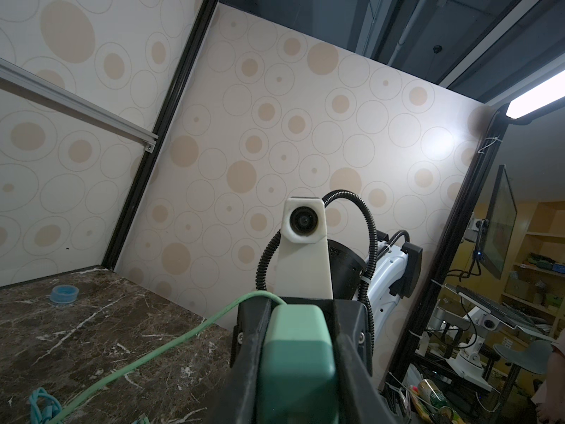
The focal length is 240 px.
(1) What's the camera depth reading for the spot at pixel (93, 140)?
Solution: Roughly 26.2 inches from the viewpoint.
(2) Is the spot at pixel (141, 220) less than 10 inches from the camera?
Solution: no
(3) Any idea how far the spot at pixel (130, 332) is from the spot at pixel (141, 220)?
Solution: Best guess: 15.6 inches.
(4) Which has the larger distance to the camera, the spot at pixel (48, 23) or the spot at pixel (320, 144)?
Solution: The spot at pixel (320, 144) is the farther one.
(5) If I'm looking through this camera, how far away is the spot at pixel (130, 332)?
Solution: It's 23.0 inches away.
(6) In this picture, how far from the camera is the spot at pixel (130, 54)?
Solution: Its depth is about 26.1 inches.
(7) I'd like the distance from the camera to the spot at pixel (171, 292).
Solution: 33.4 inches from the camera.
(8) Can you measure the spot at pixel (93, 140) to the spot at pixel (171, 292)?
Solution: It comes to 19.4 inches.
